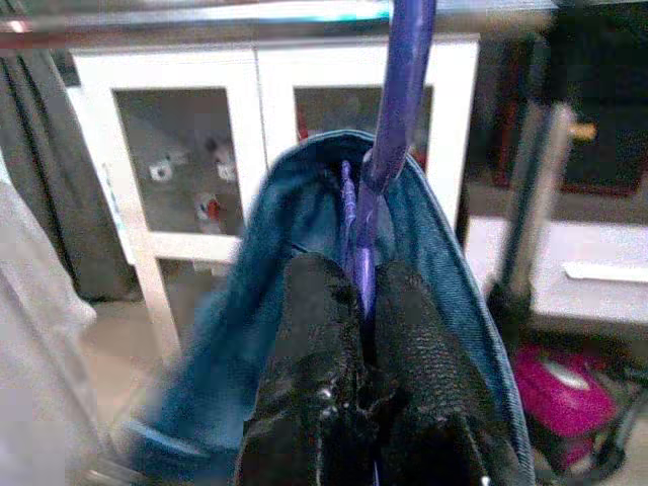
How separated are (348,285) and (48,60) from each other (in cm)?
136.8

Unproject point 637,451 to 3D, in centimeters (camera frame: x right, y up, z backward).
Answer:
(70.7, -48.2, -91.9)

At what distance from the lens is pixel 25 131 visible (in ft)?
3.855

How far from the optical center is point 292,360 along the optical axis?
62 millimetres

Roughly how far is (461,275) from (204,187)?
87.0cm

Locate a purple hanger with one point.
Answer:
(390, 122)

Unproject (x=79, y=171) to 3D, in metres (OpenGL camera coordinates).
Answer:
(-0.720, 0.191, -1.219)

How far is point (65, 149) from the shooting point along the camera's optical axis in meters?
1.188

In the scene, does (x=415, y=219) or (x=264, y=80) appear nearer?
(x=415, y=219)

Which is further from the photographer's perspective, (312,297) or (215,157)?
(215,157)

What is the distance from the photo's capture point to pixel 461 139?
2.251 feet

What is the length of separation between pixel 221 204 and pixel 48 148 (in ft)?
2.041

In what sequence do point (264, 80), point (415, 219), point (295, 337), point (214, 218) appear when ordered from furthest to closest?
point (214, 218)
point (264, 80)
point (415, 219)
point (295, 337)

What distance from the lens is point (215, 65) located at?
2.350ft

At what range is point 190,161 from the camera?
3.062 feet

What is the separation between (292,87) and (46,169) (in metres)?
0.897

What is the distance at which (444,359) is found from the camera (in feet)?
0.205

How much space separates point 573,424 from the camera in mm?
845
